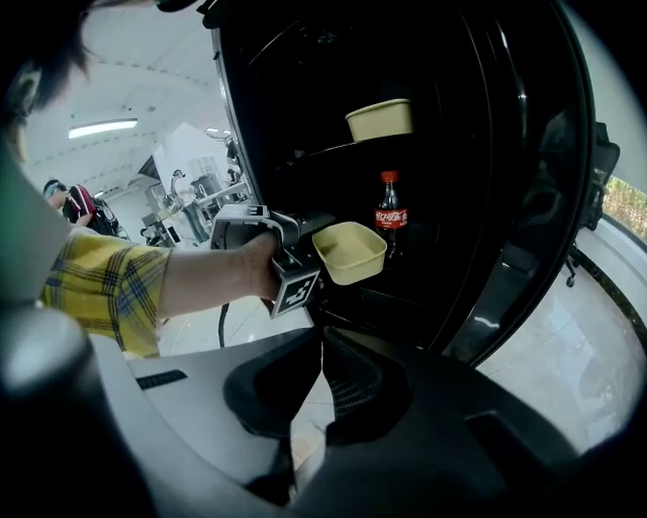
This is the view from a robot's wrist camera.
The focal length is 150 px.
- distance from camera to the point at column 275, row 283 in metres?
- 0.166 m
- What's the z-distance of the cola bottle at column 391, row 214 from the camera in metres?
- 0.225 m
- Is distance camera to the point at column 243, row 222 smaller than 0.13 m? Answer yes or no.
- no
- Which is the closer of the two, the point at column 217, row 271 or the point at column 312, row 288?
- the point at column 217, row 271
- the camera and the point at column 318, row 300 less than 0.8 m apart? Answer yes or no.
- yes
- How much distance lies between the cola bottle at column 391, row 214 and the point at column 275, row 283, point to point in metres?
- 0.197 m
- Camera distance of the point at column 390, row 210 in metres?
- 0.223 m
